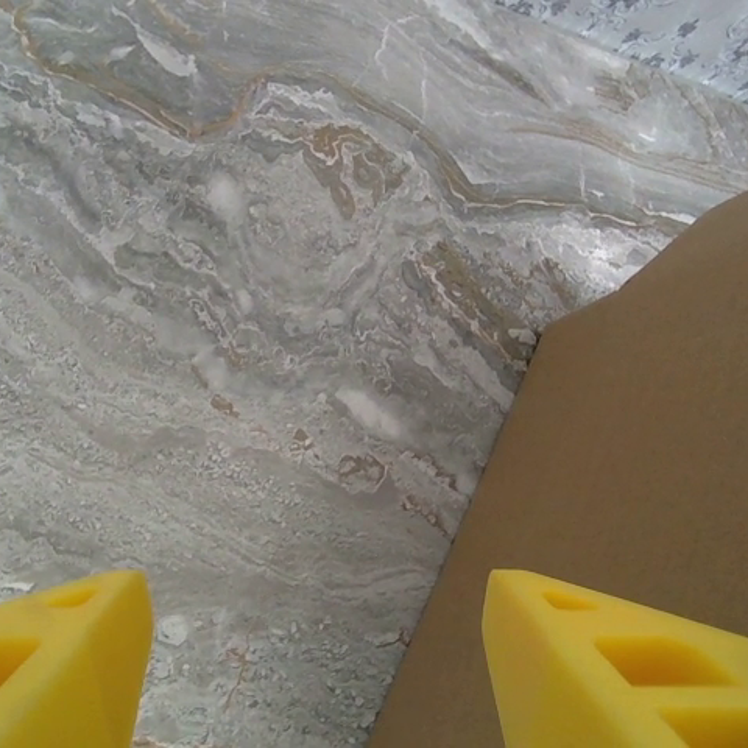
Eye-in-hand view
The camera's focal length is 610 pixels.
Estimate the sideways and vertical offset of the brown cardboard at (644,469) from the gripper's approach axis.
10.1 cm to the right, 3.5 cm down

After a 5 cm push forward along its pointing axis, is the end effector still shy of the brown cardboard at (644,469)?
Yes

